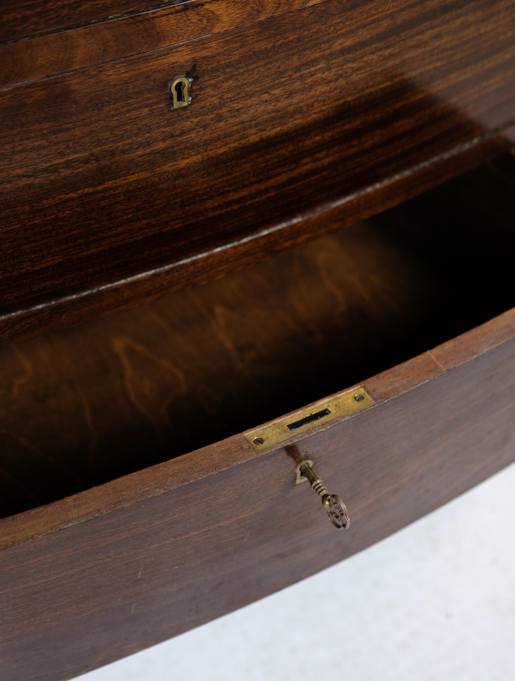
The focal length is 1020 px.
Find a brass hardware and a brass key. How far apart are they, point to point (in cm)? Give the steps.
Brass hardware: pixel (307, 419), depth ≈ 48.2 cm
Brass key: pixel (325, 496), depth ≈ 47.8 cm
Gap across the image ≈ 3.7 cm
Depth gap = 48.2 - 47.8 = 0.4 cm
Distance = √(gap across the image² + depth gap²) = √(3.7² + 0.4²) = 3.7 cm
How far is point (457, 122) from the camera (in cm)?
59.6
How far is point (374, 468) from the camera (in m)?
0.54
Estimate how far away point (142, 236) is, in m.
0.52
